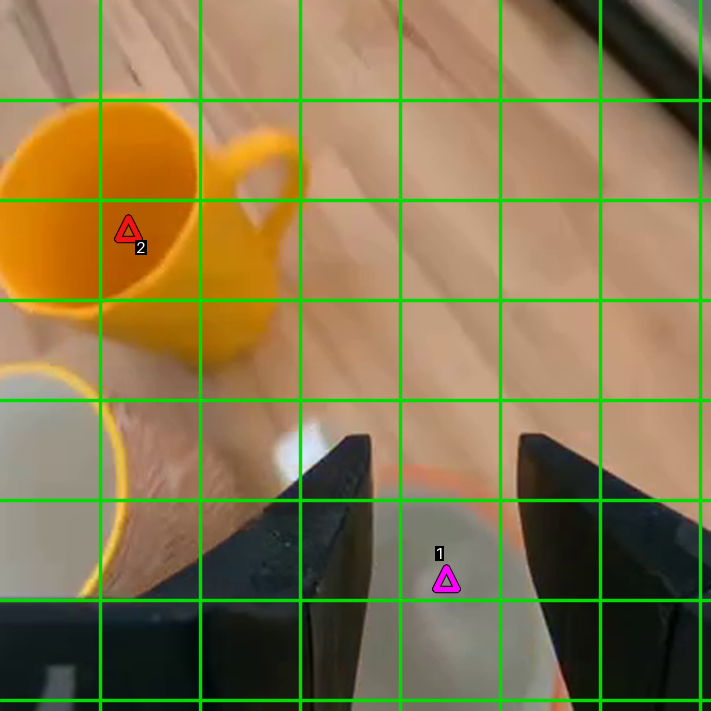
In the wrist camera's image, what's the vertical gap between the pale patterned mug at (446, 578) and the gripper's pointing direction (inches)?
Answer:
That's 4.9 inches down, gripper frame.
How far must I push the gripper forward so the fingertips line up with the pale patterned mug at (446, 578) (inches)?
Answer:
4.8 inches.
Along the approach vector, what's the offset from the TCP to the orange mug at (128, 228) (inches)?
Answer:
Looks like 8.2 inches.
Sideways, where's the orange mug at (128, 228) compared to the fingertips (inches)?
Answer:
Roughly 5.1 inches to the left.
